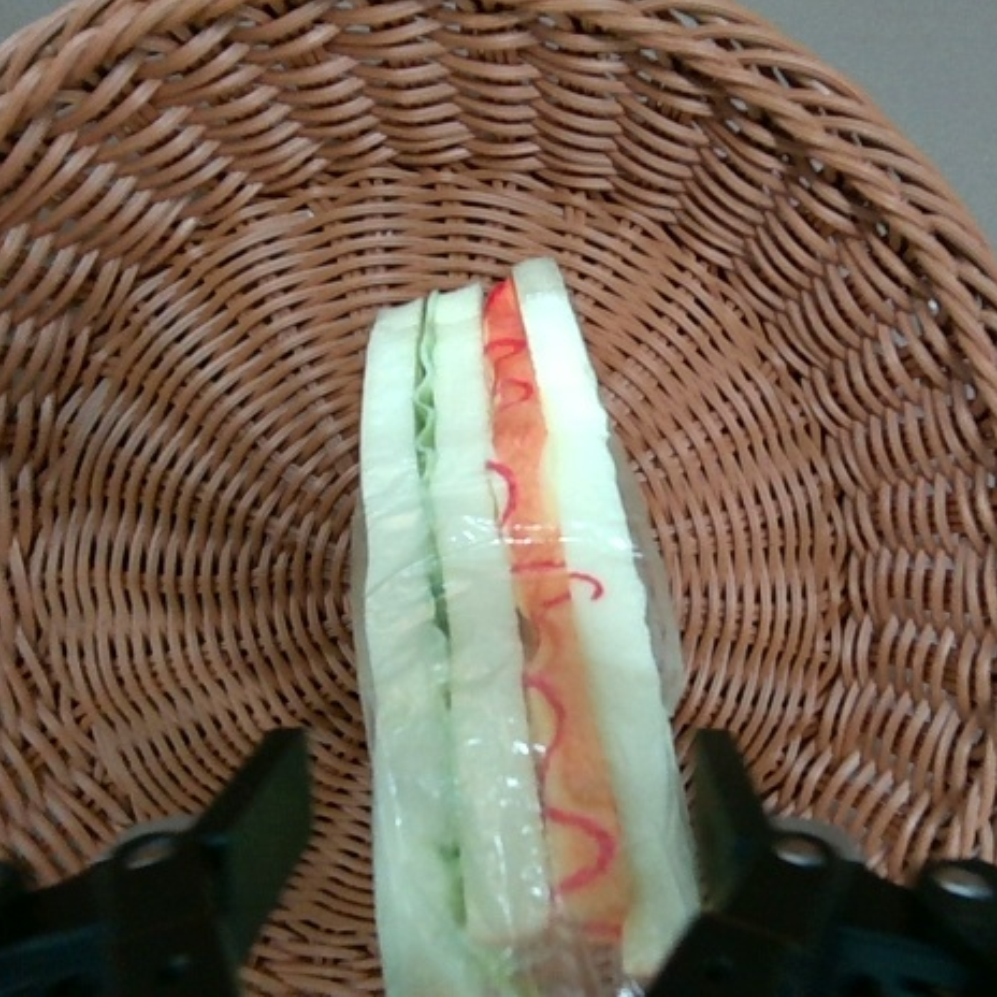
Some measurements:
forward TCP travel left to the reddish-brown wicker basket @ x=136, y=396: 2.6 inches
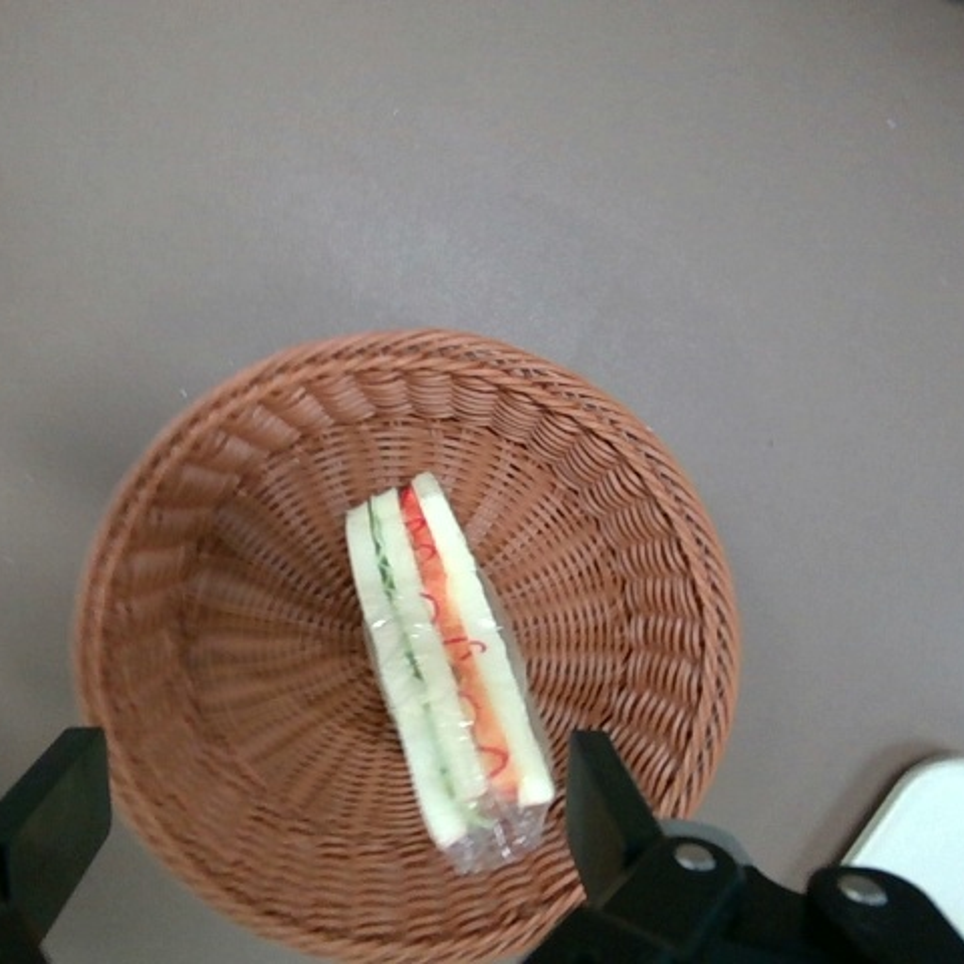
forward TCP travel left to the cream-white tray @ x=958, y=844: 8.5 inches
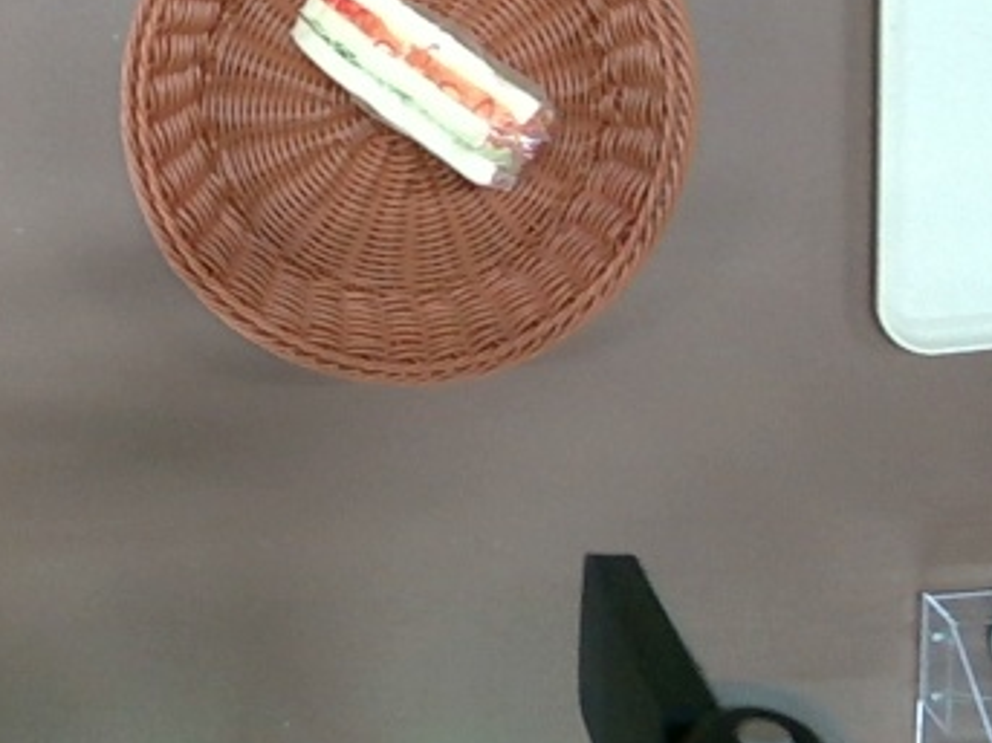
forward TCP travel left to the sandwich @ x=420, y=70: 14.9 inches
